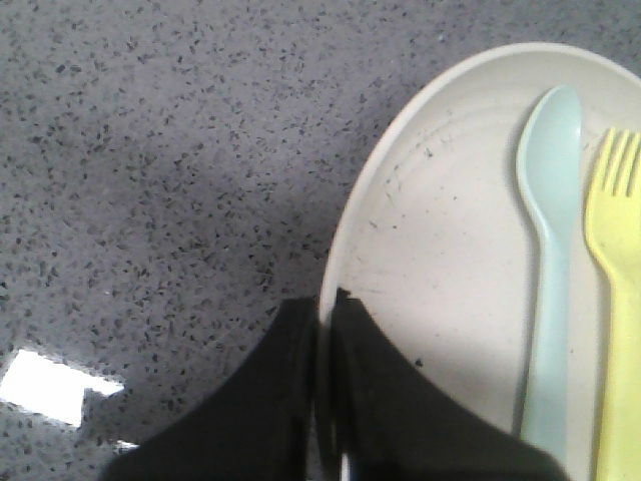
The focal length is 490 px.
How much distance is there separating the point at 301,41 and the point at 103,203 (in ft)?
0.329

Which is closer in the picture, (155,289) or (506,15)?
(155,289)

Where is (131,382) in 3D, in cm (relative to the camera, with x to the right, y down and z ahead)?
(-6.3, 5.4, 16.3)

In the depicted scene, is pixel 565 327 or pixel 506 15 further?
pixel 506 15

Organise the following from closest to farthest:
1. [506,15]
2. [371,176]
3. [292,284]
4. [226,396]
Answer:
[226,396]
[371,176]
[292,284]
[506,15]

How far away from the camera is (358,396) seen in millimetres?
77

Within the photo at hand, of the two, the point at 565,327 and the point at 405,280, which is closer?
the point at 405,280

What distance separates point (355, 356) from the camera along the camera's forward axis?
0.297 ft

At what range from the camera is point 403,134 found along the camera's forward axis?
15.1cm

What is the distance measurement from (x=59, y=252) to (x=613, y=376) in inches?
8.24

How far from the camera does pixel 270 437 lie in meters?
0.063

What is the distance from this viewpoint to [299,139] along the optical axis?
19.4cm

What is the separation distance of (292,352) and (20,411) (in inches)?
4.53

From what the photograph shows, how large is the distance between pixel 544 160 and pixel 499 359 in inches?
2.97

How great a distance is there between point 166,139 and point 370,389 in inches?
5.31

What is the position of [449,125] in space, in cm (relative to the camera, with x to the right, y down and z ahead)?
(4.3, -3.1, 16.6)

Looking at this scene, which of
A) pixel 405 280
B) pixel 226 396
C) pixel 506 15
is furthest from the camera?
pixel 506 15

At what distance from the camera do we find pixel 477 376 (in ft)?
0.560

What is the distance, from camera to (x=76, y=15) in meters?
0.185

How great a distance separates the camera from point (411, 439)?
6.3 centimetres

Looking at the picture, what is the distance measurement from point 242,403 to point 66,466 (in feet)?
0.385

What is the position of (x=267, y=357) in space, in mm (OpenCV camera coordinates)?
(-10, 25, 90)

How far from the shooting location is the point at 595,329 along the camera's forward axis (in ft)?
0.642
